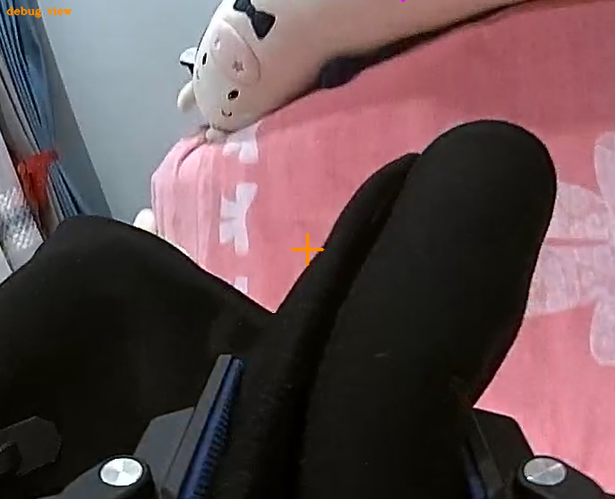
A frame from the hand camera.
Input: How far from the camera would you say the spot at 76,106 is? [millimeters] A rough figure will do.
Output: It's roughly 1347mm from the lens.
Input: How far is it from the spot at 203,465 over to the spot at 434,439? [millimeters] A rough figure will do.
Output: It's about 38mm.
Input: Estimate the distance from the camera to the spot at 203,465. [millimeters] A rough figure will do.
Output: About 87mm from the camera.
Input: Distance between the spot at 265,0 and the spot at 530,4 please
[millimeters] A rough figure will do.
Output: They're about 395mm apart.
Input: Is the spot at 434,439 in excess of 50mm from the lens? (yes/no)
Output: Yes.
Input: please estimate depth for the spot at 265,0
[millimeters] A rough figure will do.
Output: The spot at 265,0 sits about 790mm away.
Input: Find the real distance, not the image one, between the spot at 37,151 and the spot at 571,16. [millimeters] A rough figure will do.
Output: Just about 1202mm.
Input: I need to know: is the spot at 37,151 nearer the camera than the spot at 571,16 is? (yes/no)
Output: No.
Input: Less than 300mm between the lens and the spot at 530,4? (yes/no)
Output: No.
